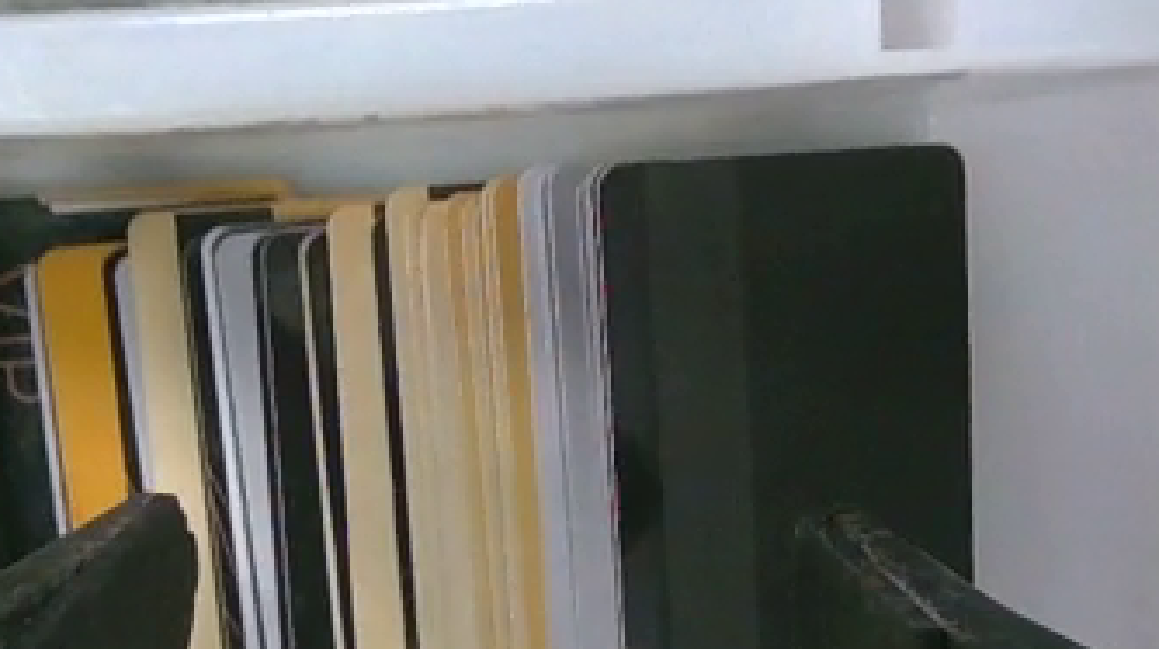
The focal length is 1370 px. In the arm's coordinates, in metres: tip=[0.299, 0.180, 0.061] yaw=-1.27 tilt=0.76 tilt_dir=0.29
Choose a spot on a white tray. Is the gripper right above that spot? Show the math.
White tray: pixel (1084, 57)
Where the gripper would land: (516, 462)
Offset right in the image ~ 0.050 m
Offset up in the image ~ 0.046 m
Image right, in the arm's axes = (cos(yaw), sin(yaw)) = (cos(-1.27), sin(-1.27)) = (0.296, -0.955)
Image up, in the arm's axes = (-sin(yaw), cos(yaw)) = (0.955, 0.296)
Move = offset right * image right + offset up * image up = 0.050 * (0.296, -0.955) + 0.046 * (0.955, 0.296) = (0.059, -0.034) m
Goal = tip + move = (0.299, 0.180) + (0.059, -0.034) = (0.358, 0.146) m
Distance to move = sqrt(0.059**2 + (-0.034)**2) = 0.068 m
Lined up (within 0.02 m)? 0.068 >= 0.02, so no
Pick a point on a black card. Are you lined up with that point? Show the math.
Black card: pixel (782, 296)
Where the gripper would land: (516, 462)
Offset right in the image ~ 0.033 m
Offset up in the image ~ 0.021 m
Image right, in the arm's axes = (cos(yaw), sin(yaw)) = (cos(-1.27), sin(-1.27)) = (0.296, -0.955)
Image up, in the arm's axes = (-sin(yaw), cos(yaw)) = (0.955, 0.296)
Move = offset right * image right + offset up * image up = 0.033 * (0.296, -0.955) + 0.021 * (0.955, 0.296) = (0.030, -0.025) m
Goal = tip + move = (0.299, 0.180) + (0.030, -0.025) = (0.329, 0.155) m
Distance to move = sqrt(0.030**2 + (-0.025)**2) = 0.039 m
Lined up (within 0.02 m)? 0.039 >= 0.02, so no
